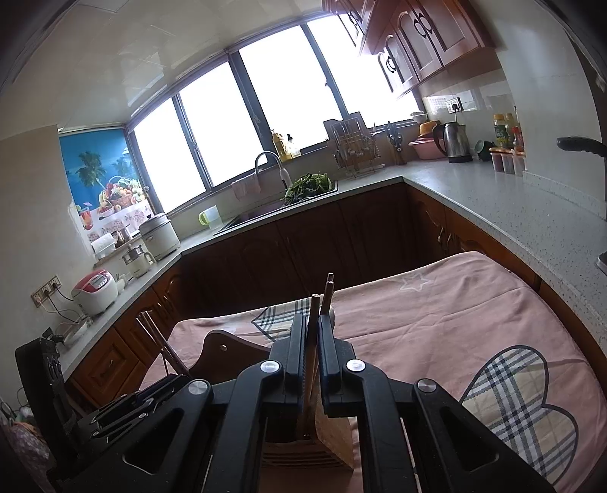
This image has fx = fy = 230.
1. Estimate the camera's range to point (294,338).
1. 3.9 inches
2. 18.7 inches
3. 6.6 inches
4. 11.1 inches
1.
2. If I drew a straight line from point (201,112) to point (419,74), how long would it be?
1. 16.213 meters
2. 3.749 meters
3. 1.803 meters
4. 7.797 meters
3.
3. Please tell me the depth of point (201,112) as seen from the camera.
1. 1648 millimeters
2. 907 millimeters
1.
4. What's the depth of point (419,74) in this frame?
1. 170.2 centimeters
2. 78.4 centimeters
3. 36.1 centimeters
2.
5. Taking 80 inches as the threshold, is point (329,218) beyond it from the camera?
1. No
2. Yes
1.
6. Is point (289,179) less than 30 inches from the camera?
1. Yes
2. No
2.
